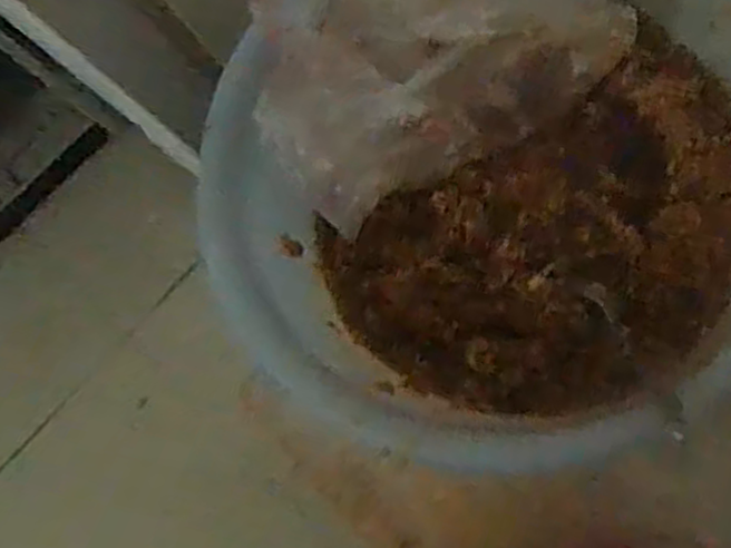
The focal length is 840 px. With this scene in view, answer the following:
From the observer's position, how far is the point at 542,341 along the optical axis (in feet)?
1.59

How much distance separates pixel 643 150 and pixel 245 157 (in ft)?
0.78

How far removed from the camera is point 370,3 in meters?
0.49

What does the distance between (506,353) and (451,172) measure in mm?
116

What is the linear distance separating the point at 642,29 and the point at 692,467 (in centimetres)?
26.9

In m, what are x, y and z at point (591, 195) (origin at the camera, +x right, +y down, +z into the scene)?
(0.141, -0.049, 0.503)

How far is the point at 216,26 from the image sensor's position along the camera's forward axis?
2.001 ft

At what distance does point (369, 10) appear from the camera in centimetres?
49.6

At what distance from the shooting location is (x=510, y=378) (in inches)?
19.12

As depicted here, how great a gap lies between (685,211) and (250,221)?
10.07 inches

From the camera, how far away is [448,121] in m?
0.51

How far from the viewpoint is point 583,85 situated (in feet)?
1.65

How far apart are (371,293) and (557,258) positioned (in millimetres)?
116

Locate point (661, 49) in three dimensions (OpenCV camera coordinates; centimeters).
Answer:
(18.4, -14.0, 48.9)

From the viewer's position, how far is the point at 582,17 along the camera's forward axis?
1.638 ft

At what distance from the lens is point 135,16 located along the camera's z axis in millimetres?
577

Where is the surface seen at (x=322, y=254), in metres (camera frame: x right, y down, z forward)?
(-0.023, -0.013, 0.519)
